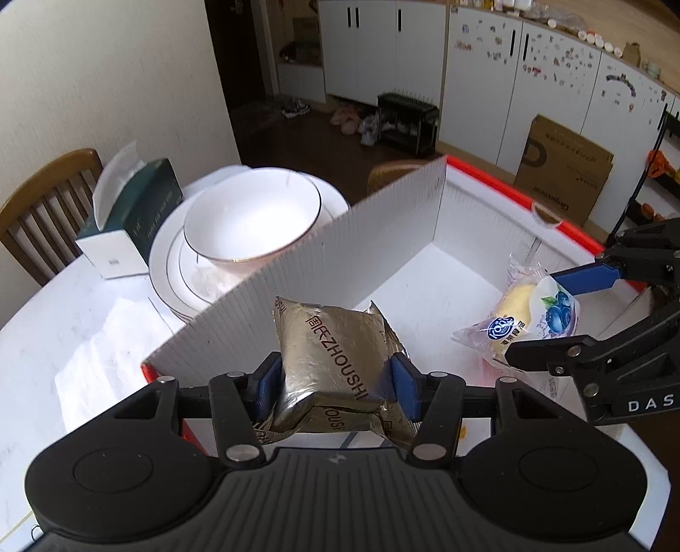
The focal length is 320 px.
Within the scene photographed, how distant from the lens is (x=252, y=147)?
2072 mm

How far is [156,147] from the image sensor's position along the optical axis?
35.79 inches

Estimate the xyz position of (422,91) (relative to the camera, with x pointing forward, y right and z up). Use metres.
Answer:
(1.632, 0.523, 1.169)

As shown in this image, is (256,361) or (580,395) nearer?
(580,395)

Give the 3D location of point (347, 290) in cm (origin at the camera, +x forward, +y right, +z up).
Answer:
(26.3, 0.9, -0.6)

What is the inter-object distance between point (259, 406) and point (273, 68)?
3090mm

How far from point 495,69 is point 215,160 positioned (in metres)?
1.444

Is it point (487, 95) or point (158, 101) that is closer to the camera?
point (158, 101)

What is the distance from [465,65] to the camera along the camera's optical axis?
132.6 centimetres

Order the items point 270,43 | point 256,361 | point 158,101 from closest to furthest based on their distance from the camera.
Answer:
1. point 256,361
2. point 158,101
3. point 270,43

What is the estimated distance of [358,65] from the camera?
5.951 feet

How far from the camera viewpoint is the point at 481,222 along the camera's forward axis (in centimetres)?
26.5

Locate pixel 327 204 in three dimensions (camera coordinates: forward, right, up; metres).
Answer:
(0.314, -0.009, 0.079)

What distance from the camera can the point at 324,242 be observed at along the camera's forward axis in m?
0.208

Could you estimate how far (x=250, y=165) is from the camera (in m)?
1.910

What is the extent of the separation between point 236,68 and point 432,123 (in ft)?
6.040

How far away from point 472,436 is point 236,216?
27.5 centimetres

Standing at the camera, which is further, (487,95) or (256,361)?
(487,95)

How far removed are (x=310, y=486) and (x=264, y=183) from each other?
0.276 m

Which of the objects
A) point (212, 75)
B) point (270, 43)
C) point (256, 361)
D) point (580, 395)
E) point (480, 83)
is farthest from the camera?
point (270, 43)

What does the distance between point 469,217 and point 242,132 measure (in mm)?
2424

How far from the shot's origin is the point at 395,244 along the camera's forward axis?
0.918 ft

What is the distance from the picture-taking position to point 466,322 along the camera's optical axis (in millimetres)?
275
